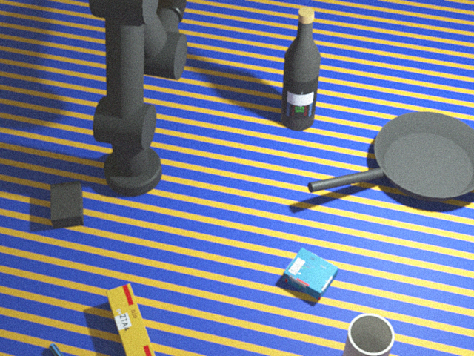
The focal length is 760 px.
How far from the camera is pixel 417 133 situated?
1.68 m

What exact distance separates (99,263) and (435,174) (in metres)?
0.72

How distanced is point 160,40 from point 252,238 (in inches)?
16.74

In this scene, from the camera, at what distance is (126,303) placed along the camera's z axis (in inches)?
53.99

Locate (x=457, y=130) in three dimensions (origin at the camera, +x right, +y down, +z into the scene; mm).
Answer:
(480, -104, 1651)

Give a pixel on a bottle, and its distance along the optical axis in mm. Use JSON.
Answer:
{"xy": [301, 76], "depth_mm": 1561}

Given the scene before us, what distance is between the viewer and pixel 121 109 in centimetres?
143.2

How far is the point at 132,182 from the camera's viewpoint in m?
1.55

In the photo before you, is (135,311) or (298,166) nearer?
(135,311)

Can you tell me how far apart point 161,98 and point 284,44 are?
347 millimetres

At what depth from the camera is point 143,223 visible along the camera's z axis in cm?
153.0

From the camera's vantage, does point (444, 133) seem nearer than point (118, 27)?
No

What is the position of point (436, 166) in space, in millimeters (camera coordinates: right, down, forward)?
(426, -24, 1617)

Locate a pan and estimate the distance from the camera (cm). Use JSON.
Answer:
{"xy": [419, 157], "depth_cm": 163.3}

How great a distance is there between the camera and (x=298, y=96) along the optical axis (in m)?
1.60

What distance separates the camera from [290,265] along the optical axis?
56.40 inches

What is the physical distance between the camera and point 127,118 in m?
1.44

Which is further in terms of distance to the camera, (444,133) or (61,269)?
(444,133)

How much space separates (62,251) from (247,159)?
0.43 meters
